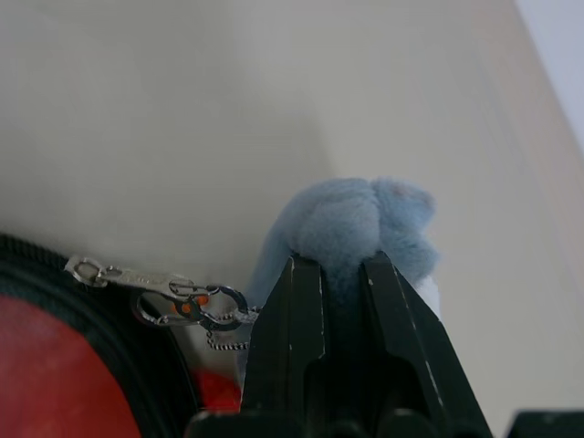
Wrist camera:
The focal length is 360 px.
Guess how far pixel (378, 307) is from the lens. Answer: 2.6 in
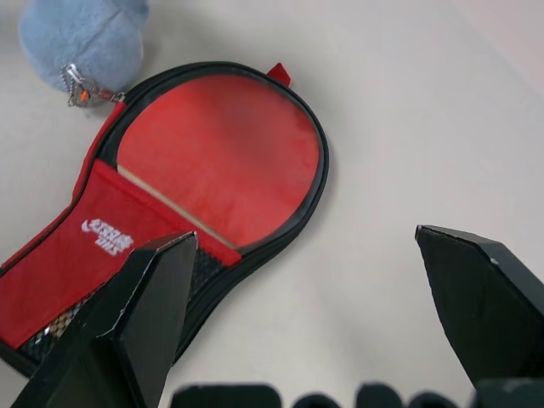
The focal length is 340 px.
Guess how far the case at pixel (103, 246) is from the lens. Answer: 7.6 in
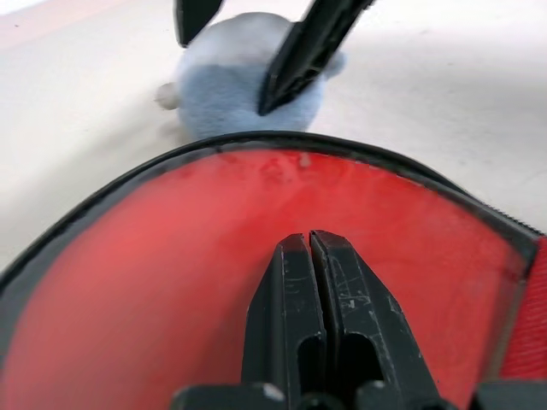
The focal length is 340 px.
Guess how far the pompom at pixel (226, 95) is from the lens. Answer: 6.5 in
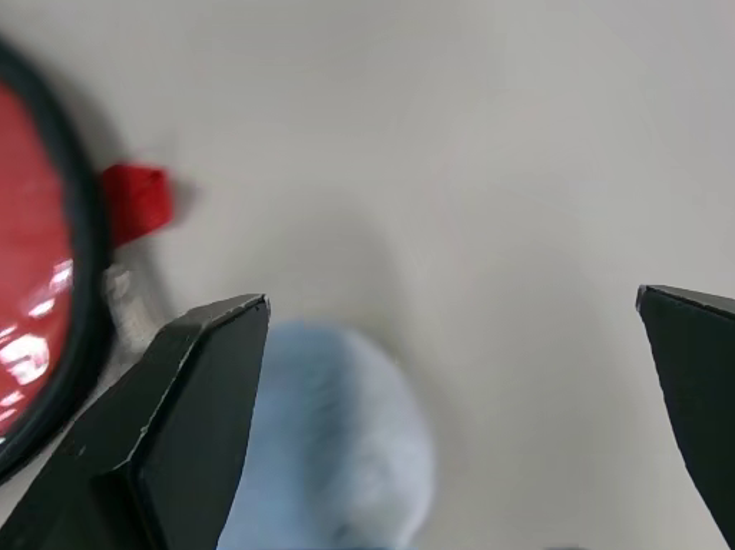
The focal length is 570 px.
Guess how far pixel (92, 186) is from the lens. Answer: 7.2 in
